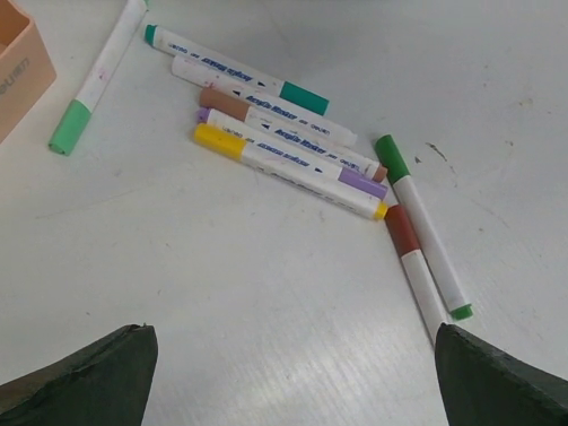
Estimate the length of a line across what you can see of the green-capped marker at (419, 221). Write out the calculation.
True span ≈ 12.3 cm
Endpoints: (382, 137), (464, 319)
Span in the image = √((464 - 382)² + (319 - 137)²) = 200 px
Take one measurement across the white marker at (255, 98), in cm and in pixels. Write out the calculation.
True span ≈ 12.2 cm
Endpoints: (173, 63), (356, 142)
Span in the image = √((356 - 173)² + (142 - 63)²) = 199 px
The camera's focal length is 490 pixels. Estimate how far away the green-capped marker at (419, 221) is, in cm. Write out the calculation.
Depth = focal length · true span / span in the image = 490 · 12.3 / 200 = 30.1 cm
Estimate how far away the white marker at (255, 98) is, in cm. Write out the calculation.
Depth = focal length · true span / span in the image = 490 · 12.2 / 199 = 30.0 cm
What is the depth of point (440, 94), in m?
0.336
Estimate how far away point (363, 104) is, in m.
0.323
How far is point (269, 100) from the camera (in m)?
0.300
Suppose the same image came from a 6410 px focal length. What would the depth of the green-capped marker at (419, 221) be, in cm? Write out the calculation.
Depth = focal length · true span / span in the image = 6410 · 12.3 / 200 = 394.2 cm
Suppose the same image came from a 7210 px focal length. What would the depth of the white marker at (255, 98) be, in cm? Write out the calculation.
Depth = focal length · true span / span in the image = 7210 · 12.2 / 199 = 442.0 cm
